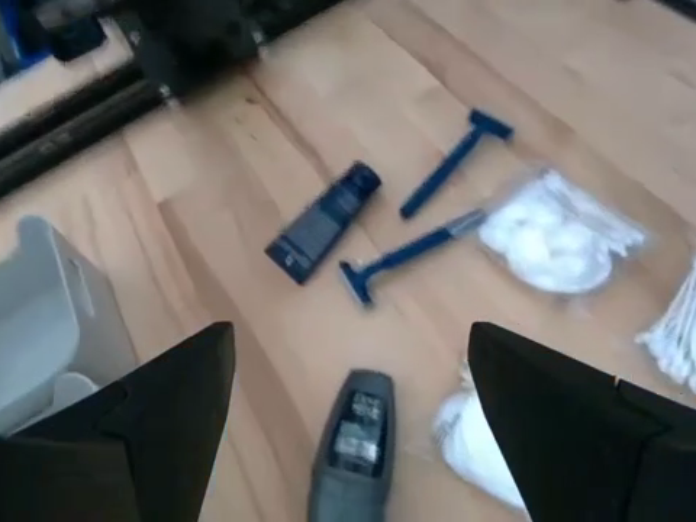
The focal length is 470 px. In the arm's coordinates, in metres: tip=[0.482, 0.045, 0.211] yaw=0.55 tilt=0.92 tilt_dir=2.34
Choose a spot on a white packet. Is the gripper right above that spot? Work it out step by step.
White packet: at (474, 444)
Spot straight below the gripper: (426, 467)
Error right in the picture ≈ 0.029 m
Error up in the picture ≈ 0.008 m
Picture right, in the arm's axes = (cos(yaw), sin(yaw)) = (cos(0.55), sin(0.55)) = (0.853, 0.523)
Picture up, in the arm's axes = (-sin(yaw), cos(yaw)) = (-0.523, 0.853)
Move = error right × picture right + error up × picture up = 0.029 × (0.853, 0.523) + 0.008 × (-0.523, 0.853) = (0.021, 0.022) m
Target = tip + move = (0.482, 0.045) + (0.021, 0.022) = (0.503, 0.067) m
Length of the move = √(0.021² + 0.022²) = 0.030 m
Lined up (within 0.02 m)? 0.030 ≥ 0.02, so no
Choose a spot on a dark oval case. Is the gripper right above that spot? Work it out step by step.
Dark oval case: at (351, 438)
Spot straight below the gripper: (426, 467)
Error right in the picture ≈ -0.038 m
Error up in the picture ≈ 0.013 m
Picture right, in the arm's axes = (cos(yaw), sin(yaw)) = (cos(0.55), sin(0.55)) = (0.853, 0.523)
Picture up, in the arm's axes = (-sin(yaw), cos(yaw)) = (-0.523, 0.853)
Move = error right × picture right + error up × picture up = -0.038 × (0.853, 0.523) + 0.013 × (-0.523, 0.853) = (-0.039, -0.009) m
Target = tip + move = (0.482, 0.045) + (-0.039, -0.009) = (0.443, 0.036) m
Length of the move = √((-0.039)² + (-0.009)²) = 0.040 m
Lined up (within 0.02 m)? 0.040 ≥ 0.02, so no
